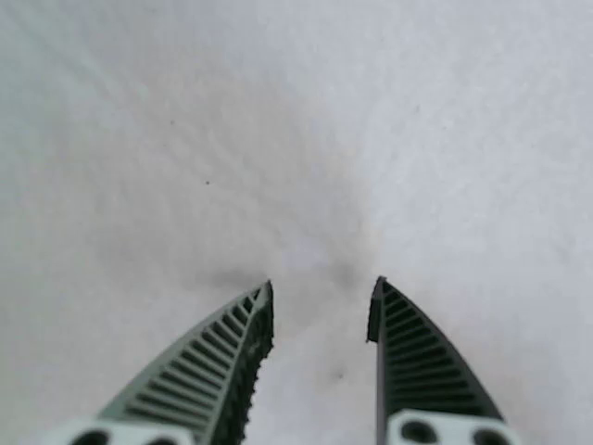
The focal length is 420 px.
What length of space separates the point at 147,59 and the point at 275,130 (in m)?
0.044

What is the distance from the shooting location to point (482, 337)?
142mm

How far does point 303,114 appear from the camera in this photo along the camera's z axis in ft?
0.433

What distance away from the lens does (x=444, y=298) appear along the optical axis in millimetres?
140

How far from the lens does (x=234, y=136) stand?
132 mm

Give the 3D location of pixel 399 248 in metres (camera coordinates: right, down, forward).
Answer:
(0.034, 0.009, 0.137)

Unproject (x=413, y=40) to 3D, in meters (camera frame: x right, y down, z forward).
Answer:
(0.036, -0.057, 0.131)

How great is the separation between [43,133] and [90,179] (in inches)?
0.76

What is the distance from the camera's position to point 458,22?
0.424 feet

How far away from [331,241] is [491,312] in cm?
5.9

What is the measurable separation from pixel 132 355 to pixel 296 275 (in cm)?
6.0

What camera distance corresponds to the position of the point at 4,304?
0.136 meters

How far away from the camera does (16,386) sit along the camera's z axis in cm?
14.0

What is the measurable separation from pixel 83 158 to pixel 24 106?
0.073ft

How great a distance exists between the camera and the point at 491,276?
0.456 feet

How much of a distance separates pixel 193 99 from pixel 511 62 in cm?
10.1

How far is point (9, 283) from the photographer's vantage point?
13.5 cm

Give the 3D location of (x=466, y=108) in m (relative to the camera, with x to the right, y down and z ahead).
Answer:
(0.054, -0.037, 0.134)
